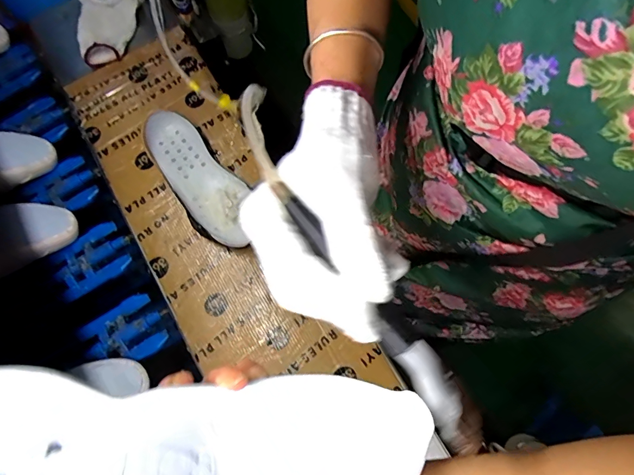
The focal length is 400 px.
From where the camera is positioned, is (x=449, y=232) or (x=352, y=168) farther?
(x=449, y=232)

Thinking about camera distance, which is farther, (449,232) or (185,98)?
(185,98)

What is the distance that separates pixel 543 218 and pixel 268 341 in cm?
38.9

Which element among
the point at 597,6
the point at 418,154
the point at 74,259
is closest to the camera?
the point at 597,6

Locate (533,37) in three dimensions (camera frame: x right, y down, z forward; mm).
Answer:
(93, -86, 174)

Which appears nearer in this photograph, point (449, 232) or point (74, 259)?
point (449, 232)

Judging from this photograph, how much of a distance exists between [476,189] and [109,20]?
651 mm

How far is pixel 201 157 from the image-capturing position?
61.7 centimetres

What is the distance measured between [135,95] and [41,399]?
0.596 m

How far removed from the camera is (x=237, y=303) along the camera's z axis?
581mm

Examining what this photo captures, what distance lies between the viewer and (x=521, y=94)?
0.634 feet

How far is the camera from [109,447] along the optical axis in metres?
0.179

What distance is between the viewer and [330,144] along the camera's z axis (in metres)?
0.231

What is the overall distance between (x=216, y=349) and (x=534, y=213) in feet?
1.433

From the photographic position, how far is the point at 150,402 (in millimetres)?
197

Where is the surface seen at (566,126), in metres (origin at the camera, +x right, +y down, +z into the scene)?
(0.115, -0.051, 0.185)

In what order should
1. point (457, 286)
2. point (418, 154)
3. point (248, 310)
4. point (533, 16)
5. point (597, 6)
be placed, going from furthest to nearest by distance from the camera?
point (248, 310) → point (457, 286) → point (418, 154) → point (533, 16) → point (597, 6)

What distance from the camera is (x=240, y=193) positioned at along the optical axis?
0.595 metres

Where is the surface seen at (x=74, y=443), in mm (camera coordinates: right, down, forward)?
(-105, 89, 174)

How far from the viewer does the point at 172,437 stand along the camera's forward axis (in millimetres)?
197

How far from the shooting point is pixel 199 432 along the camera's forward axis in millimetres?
206

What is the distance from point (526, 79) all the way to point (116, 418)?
245mm

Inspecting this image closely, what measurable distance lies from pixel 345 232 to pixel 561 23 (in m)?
0.126
